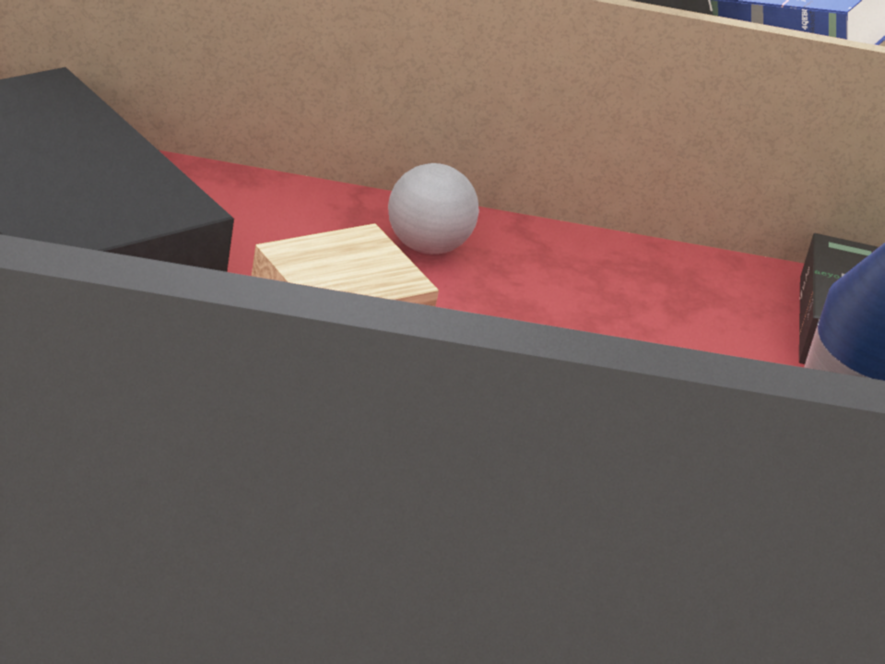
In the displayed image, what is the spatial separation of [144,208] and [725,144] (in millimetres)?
288

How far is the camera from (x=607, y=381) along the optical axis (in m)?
0.755

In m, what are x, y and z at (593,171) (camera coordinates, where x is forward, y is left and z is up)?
(1.088, -0.074, 0.079)

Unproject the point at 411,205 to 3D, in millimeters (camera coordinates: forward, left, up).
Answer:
(1033, 14, 59)

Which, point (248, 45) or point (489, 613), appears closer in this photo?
point (489, 613)

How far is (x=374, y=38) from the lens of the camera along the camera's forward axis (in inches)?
41.56

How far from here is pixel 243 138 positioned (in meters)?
1.090

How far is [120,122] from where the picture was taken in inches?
40.66

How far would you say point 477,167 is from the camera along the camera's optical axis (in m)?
1.091

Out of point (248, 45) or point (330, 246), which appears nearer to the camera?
point (330, 246)

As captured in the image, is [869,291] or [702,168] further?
[702,168]

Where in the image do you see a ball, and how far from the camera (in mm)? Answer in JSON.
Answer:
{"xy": [433, 208], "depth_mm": 1030}

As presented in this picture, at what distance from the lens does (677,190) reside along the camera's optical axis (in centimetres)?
109.2

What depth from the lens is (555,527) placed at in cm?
79.1

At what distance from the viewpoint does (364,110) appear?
107.7cm

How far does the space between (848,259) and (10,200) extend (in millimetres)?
396

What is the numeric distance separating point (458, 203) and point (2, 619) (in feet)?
1.036

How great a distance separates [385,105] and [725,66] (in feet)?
0.536
